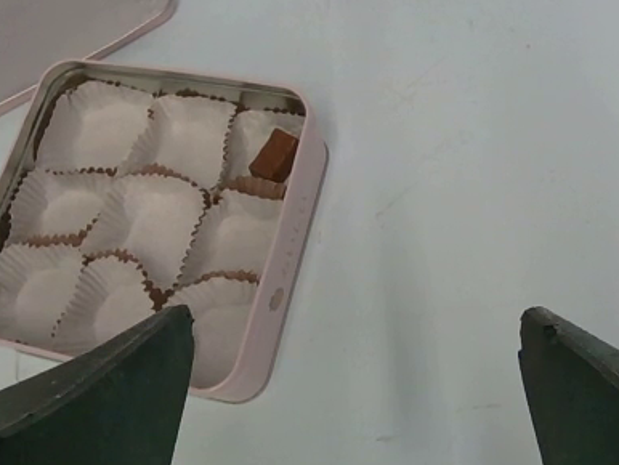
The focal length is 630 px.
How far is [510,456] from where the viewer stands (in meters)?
0.32

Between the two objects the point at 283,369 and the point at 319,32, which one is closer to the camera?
the point at 283,369

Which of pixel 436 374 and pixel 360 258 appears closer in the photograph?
pixel 436 374

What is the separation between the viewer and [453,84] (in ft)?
1.33

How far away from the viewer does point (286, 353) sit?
0.37 meters

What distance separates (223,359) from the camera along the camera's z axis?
367 mm

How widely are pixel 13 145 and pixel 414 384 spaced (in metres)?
0.28

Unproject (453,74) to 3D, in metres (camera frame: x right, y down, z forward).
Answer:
(0.095, -0.104, 0.409)

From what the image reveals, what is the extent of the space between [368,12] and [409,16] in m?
0.03

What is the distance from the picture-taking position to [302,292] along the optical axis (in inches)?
14.97

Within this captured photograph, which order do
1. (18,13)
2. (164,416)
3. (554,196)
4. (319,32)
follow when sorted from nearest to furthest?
1. (164,416)
2. (554,196)
3. (319,32)
4. (18,13)

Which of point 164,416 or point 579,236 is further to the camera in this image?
point 579,236

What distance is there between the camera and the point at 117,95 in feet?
1.43

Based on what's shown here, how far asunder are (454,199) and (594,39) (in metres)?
0.14

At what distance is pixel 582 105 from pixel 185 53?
0.28 meters

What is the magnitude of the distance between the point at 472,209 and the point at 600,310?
0.308 feet

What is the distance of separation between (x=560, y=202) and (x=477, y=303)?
80 mm

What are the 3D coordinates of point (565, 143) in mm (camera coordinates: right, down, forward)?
(158, -55, 376)

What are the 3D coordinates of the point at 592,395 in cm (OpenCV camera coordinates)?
(4.6, 2.7, 9.8)

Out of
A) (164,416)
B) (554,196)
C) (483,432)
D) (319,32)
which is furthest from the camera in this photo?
(319,32)

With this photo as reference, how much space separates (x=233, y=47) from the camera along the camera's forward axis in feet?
1.49

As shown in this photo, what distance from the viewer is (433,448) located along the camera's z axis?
33.4 centimetres

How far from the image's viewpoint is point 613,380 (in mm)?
92
